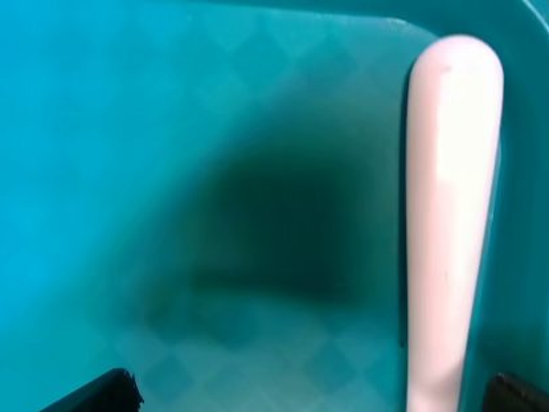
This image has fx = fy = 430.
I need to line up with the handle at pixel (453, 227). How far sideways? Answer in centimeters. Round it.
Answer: 3 to the right
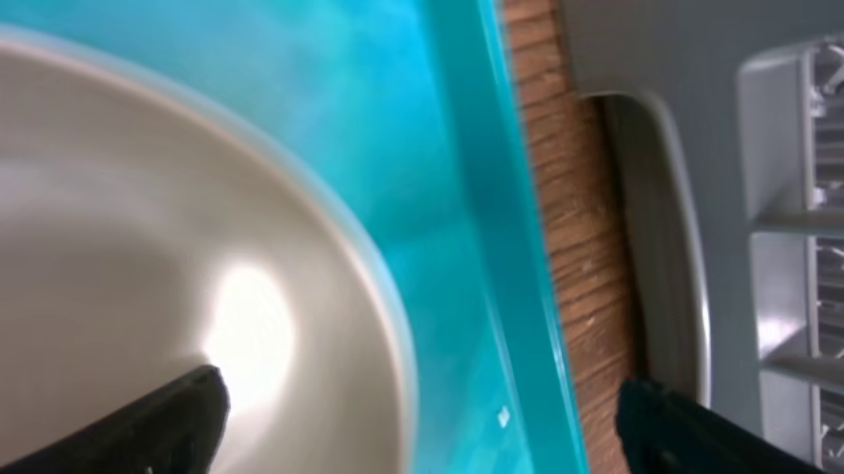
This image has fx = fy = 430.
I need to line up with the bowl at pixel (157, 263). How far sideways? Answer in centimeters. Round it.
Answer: 6 to the left
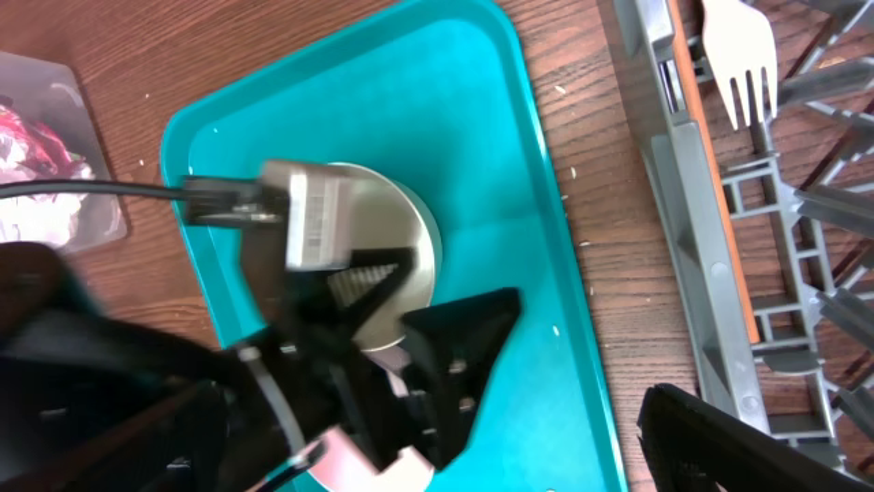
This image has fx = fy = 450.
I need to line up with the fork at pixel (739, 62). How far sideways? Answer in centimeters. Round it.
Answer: 13 to the right
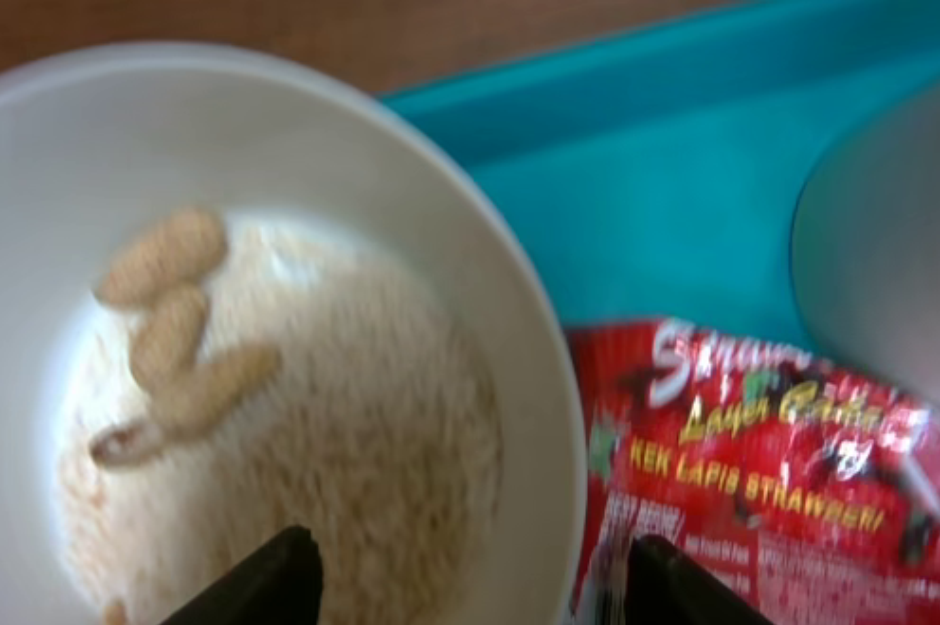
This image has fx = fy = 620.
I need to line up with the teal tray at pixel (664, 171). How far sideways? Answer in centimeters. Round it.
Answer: 4 to the right
